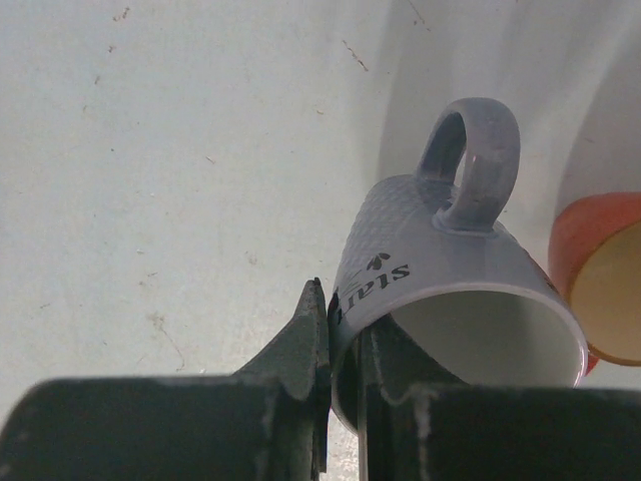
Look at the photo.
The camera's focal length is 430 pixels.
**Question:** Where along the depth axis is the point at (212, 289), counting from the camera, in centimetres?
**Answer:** Around 23.2 centimetres.

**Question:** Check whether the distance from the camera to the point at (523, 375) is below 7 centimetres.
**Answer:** No.

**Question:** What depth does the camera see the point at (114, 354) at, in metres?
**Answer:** Around 0.260 metres.

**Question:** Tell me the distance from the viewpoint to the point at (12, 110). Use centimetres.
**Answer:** Around 20.2 centimetres.

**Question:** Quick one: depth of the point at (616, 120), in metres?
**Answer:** Around 0.171 metres.

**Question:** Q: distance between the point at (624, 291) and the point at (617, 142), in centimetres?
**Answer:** Around 6.4 centimetres.

